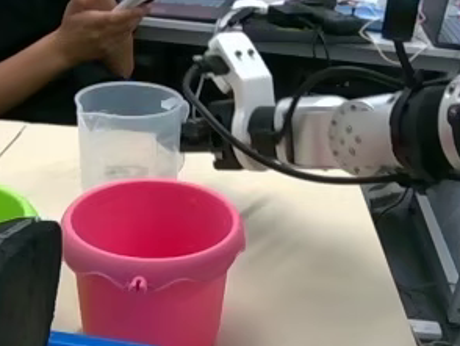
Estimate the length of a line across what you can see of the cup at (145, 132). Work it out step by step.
Actual span ~ 8.5 cm
Edge pixels: (80, 137), (181, 130)
Apparent span = sqrt((181 - 80)**2 + (137 - 130)**2) = 101 px
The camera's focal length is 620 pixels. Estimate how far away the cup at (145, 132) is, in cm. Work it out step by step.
Depth = focal length * actual span / apparent span = 620 * 8.5 / 101 = 52.2 cm
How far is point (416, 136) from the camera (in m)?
0.438
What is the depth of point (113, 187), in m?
0.422
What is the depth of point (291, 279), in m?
0.480
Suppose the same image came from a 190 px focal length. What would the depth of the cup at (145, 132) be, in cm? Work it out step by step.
Depth = focal length * actual span / apparent span = 190 * 8.5 / 101 = 16.0 cm
